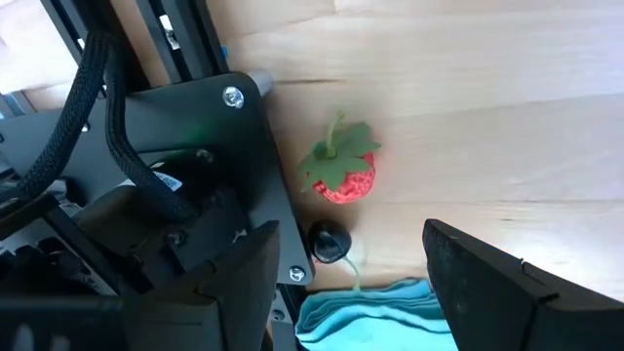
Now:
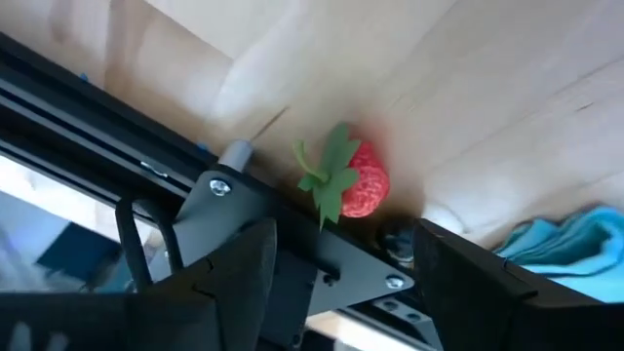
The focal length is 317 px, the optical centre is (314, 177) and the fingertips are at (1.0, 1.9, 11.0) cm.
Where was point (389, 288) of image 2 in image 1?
[290, 277]
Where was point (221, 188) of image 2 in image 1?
[234, 100]
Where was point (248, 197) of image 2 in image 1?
[243, 123]
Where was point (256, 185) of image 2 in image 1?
[260, 120]
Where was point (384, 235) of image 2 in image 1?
[321, 230]
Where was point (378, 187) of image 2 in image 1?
[365, 188]
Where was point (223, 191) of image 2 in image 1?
[235, 104]
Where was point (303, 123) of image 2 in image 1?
[335, 101]
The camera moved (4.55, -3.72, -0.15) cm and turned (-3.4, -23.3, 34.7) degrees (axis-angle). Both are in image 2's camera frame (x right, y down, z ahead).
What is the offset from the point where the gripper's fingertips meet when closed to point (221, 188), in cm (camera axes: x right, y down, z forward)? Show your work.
In image 1: (234, 100)
Lens distortion: small
Corrected for the turn = (234, 100) rotated by (3.4, 23.3, -34.7) degrees = (323, 105)
Disparity in x = 323 - 221 = 102 px
Pixels from centre = 323 - 314 = 9 px
Depth = (focal length * move right - pixels from centre * move ahead) / disparity = (317 * 4.55 - 9 * (-0.15)) / 102 = (1442.35 - (-1.35)) / 102 = 1443.7 / 102 = 14.2 cm
Right of the camera = (x - centre x) * depth / focal length = (221 - 314) * 14.2 / 317 = -4.2 cm
Down from the camera = (y - centre y) * depth / focal length = (188 - 177) * 14.2 / 317 = 0.5 cm
Offset = (right, down, depth) - fingertips = (-4.2, 0.5, 14.2) - (1.0, 1.9, 11.0) = (-5.2, -1.4, 3.2) cm
Between the fingers? no
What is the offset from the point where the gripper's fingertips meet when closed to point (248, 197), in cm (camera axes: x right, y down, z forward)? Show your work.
In image 1: (243, 123)
Lens distortion: small
Corrected for the turn = (243, 123) rotated by (3.4, 23.3, -34.7) degrees = (342, 118)
Disparity in x = 342 - 248 = 94 px
Pixels from centre = 342 - 314 = 28 px
Depth = (focal length * move right - pixels from centre * move ahead) / disparity = (317 * 4.55 - 28 * (-0.15)) / 94 = (1442.35 - (-4.2)) / 94 = 1446.55 / 94 = 15.4 cm
Right of the camera = (x - centre x) * depth / focal length = (248 - 314) * 15.4 / 317 = -3.2 cm
Down from the camera = (y - centre y) * depth / focal length = (197 - 177) * 15.4 / 317 = 1.0 cm
Offset = (right, down, depth) - fingertips = (-3.2, 1.0, 15.4) - (1.0, 1.9, 11.0) = (-4.2, -0.9, 4.4) cm
Between the fingers? no
